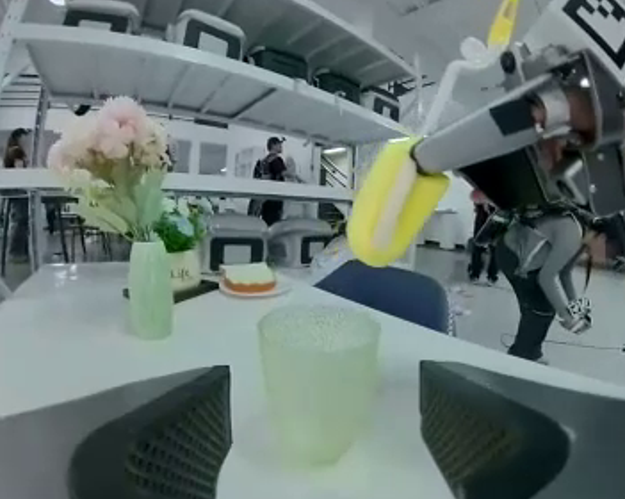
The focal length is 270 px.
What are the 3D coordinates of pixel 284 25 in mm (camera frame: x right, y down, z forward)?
(-154, -1073, 1060)

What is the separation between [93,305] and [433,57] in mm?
3443

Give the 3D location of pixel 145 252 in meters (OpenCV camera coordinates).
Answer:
(-0.205, 0.004, 0.303)

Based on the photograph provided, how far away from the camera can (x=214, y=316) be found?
0.414 meters

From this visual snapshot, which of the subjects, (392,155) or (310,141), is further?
(310,141)

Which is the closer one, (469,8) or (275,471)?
(275,471)

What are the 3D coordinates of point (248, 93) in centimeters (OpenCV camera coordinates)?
(-28.5, -67.2, 105.1)

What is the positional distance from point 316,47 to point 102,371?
1.596 m

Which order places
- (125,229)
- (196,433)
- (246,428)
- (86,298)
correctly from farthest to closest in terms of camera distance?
(86,298) → (125,229) → (246,428) → (196,433)

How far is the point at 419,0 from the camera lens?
1748mm

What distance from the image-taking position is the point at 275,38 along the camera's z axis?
1.166 m

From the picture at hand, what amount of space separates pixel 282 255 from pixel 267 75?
2.678 ft

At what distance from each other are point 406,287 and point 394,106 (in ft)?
4.689

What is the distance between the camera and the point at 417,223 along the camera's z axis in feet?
0.546

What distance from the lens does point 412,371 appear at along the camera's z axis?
0.271 meters

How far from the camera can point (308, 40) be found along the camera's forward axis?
1.173 metres

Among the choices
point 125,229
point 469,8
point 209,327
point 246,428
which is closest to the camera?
point 246,428

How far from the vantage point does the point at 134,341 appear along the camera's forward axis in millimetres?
311

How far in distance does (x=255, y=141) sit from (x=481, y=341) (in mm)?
5014

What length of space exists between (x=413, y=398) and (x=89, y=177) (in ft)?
1.373

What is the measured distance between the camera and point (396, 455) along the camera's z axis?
0.536ft

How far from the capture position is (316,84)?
1.200m

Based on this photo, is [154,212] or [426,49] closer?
[154,212]
